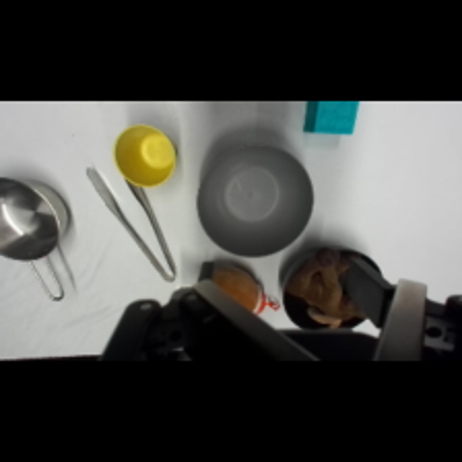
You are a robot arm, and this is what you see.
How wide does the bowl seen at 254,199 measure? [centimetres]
17.3
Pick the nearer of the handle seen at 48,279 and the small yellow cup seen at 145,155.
small yellow cup
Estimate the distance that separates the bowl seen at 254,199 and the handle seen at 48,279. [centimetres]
41.2
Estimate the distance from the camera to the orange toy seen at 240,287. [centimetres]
41.8
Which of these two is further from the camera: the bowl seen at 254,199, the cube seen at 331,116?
bowl
